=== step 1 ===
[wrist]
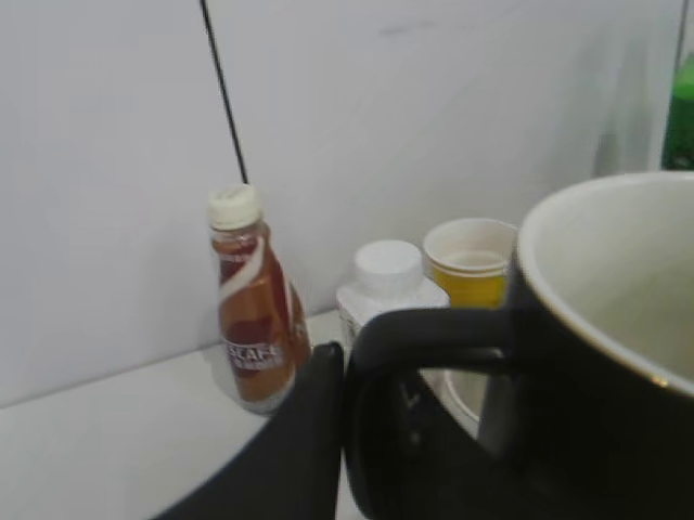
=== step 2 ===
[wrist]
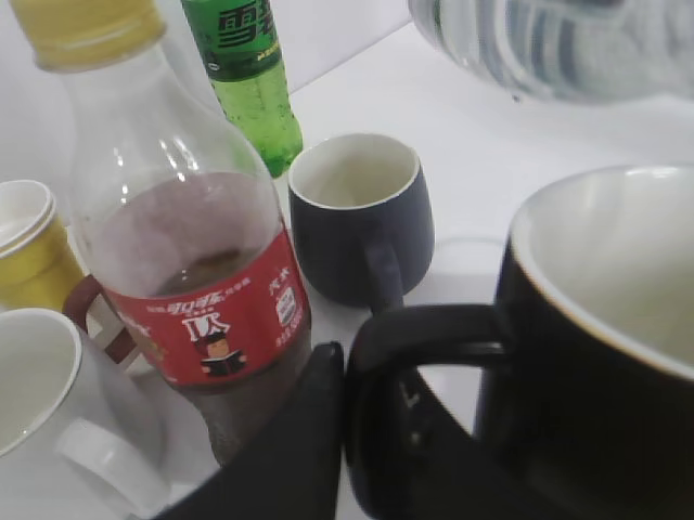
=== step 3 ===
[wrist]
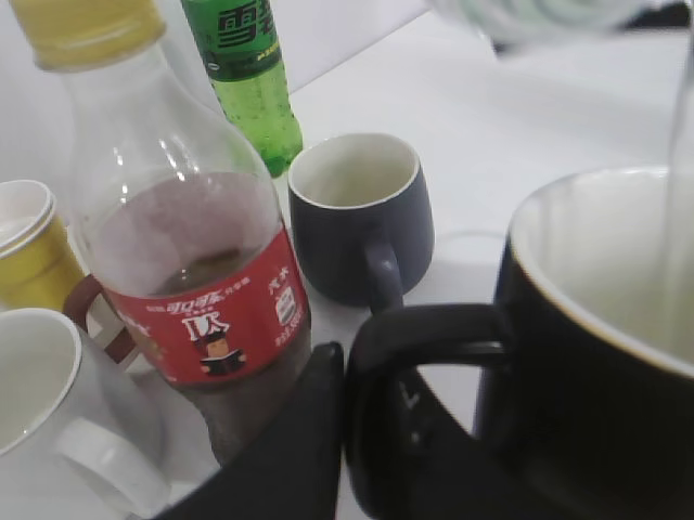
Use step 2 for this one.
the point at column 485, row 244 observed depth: 36.2cm.
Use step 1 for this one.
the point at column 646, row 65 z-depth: 48.6cm.
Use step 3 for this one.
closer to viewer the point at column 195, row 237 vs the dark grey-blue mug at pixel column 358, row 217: The point at column 195, row 237.
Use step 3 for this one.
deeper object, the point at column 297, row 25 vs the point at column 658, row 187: The point at column 297, row 25.
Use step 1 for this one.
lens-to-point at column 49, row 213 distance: 37.6cm.
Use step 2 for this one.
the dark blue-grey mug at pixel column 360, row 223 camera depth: 28.6cm.
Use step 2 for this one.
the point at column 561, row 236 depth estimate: 11.5cm.
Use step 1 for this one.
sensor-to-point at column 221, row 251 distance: 33.3cm.
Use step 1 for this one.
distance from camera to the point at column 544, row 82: 46.1cm.
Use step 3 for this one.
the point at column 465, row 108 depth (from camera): 48.7cm.
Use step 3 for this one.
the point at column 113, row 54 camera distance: 12.6cm.
